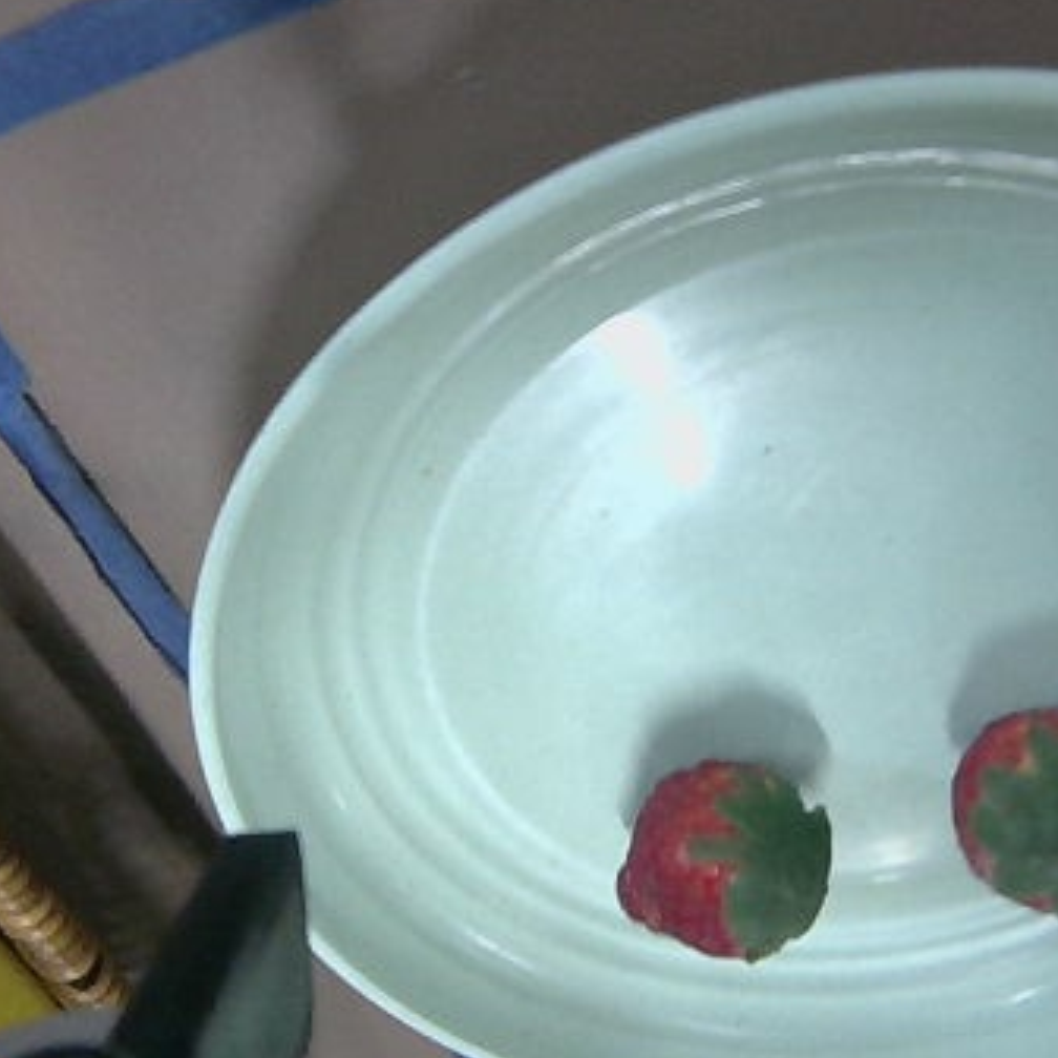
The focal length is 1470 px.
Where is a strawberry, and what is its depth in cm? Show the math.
Location: (728, 854)
Edges: (634, 826), (825, 890)
Size in the image = sqrt((825 - 634)^2 + (890 - 826)^2) = 201 px
True size: about 3.3 cm
Depth = focal length * true size / size in the image = 1470 * 3.3 / 201 = 24.1 cm
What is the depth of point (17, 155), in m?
0.185
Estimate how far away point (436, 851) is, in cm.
24.6
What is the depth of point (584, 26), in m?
0.176
